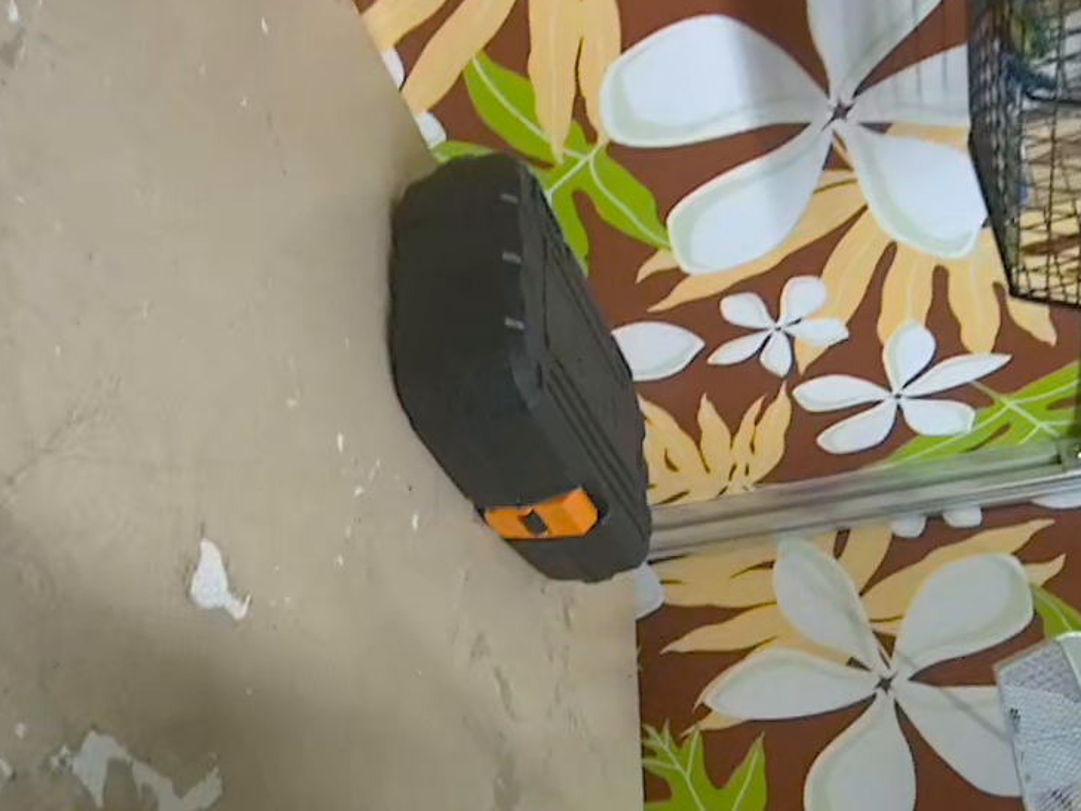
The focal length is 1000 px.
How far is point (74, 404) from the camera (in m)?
0.27
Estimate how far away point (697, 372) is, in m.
0.77
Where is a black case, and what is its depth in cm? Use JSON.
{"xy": [501, 350], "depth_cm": 43.6}
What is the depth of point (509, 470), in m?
0.49
